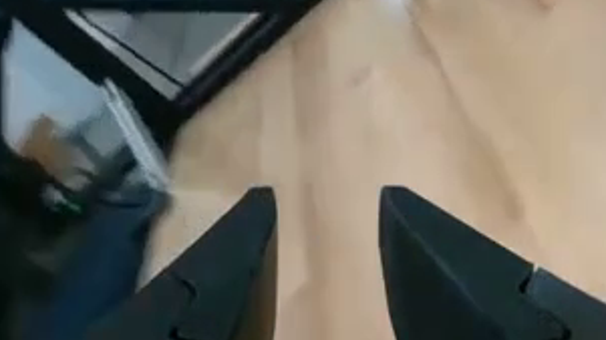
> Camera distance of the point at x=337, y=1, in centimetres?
Roughly 70.6 cm from the viewpoint.
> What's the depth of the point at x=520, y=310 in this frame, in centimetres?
Roughly 6.8 cm.
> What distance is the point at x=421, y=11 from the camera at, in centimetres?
The depth is 54.1 cm.
